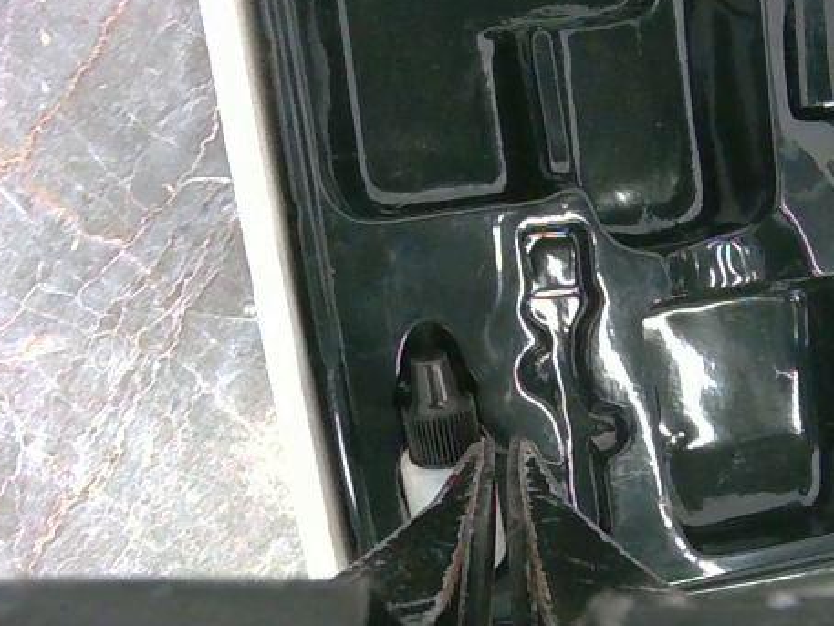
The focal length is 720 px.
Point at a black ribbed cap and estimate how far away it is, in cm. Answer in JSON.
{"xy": [438, 417], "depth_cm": 15.6}
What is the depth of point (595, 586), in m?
0.078
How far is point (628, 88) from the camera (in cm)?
18.2
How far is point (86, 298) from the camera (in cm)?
19.5
